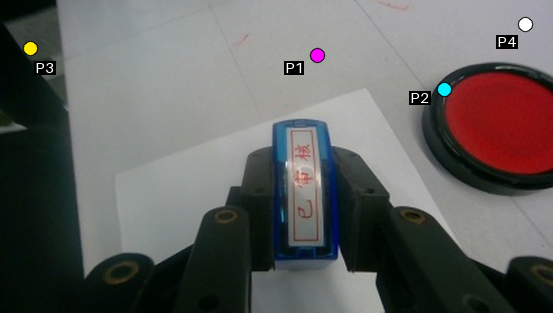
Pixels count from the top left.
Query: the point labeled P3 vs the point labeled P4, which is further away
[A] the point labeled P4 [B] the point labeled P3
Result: B
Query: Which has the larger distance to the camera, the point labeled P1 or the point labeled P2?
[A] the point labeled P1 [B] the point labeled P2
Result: A
